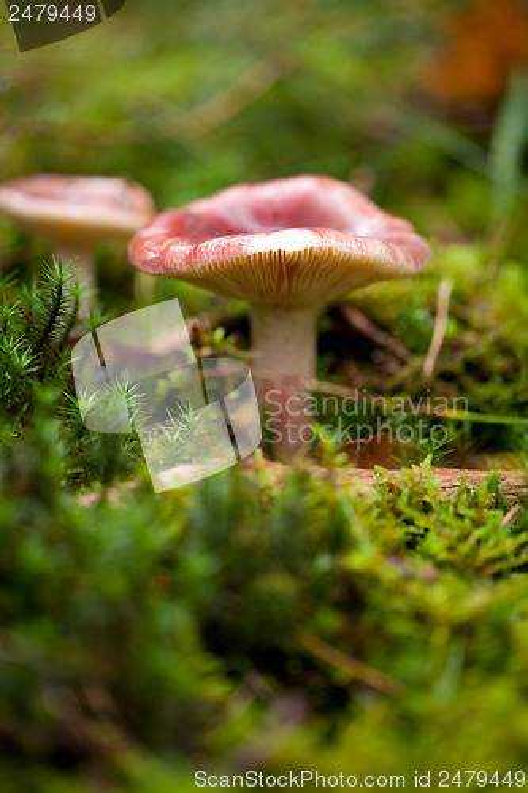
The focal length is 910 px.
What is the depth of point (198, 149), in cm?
33.9
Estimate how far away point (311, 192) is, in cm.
23.6
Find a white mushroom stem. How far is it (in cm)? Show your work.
Location: (284, 371)
Edge pixels: (281, 306), (287, 452)
Apparent size = √((287 - 281)² + (452 - 306)²) = 146 px
Physical size ≈ 3.6 cm
Distance from the camera = focal length × physical size / apparent size = 910 × 3.6 / 146 = 22.4 cm
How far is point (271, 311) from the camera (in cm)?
22.7
